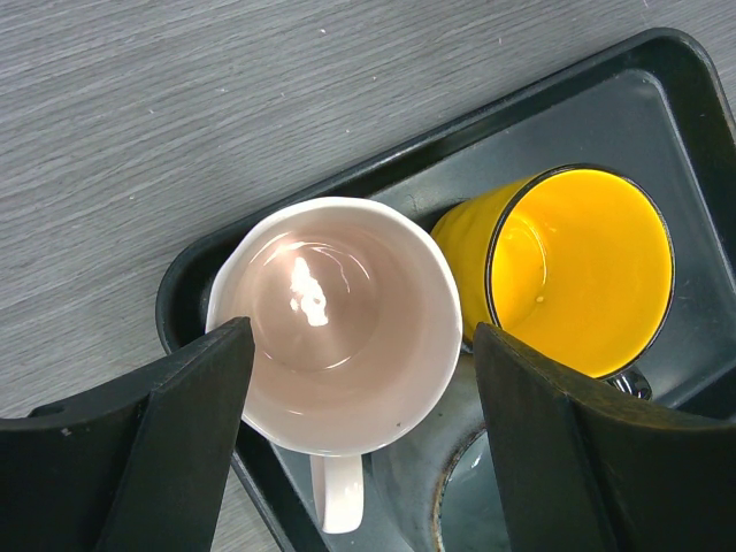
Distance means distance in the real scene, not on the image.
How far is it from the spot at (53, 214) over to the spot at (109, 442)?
My estimate is 18.4cm.

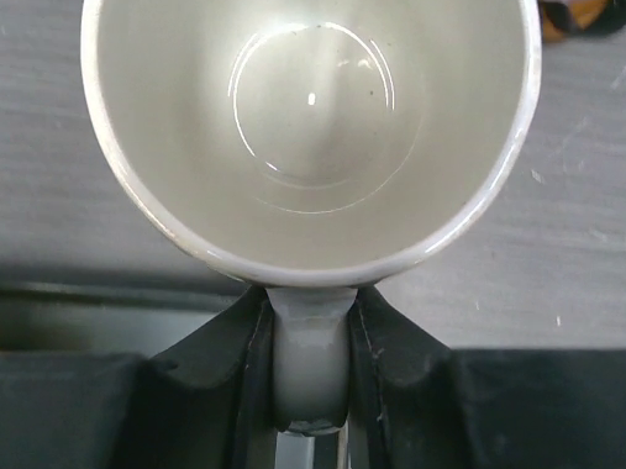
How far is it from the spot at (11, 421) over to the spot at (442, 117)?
My estimate is 11.1cm.

